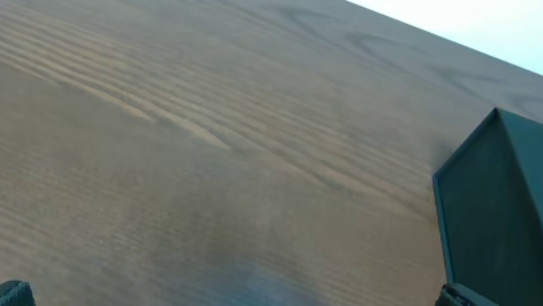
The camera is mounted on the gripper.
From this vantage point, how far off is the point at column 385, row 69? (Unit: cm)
48.7
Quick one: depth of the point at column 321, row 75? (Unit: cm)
43.8
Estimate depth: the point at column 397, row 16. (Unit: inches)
24.0
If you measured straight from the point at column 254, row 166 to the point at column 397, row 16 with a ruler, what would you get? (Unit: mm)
394
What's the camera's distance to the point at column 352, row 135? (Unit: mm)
386
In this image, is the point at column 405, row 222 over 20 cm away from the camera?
yep
